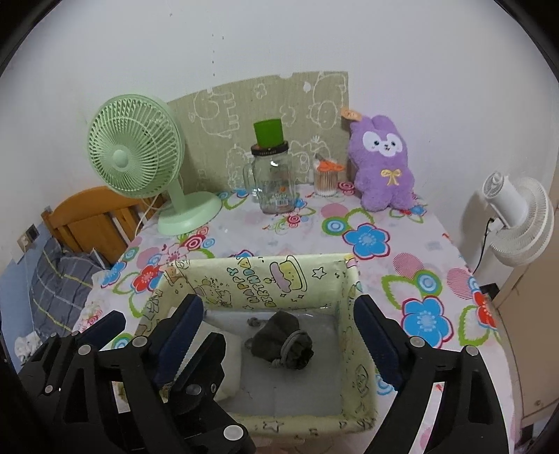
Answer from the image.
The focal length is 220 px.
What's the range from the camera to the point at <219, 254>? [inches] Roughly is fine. About 15 in.
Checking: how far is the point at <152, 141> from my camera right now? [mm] About 282 mm.
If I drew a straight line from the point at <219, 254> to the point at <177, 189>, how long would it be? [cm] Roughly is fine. It comes to 21 cm.
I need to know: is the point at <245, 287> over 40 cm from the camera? Nope
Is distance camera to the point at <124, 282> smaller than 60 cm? Yep
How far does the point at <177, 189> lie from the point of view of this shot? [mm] 451 mm, roughly.
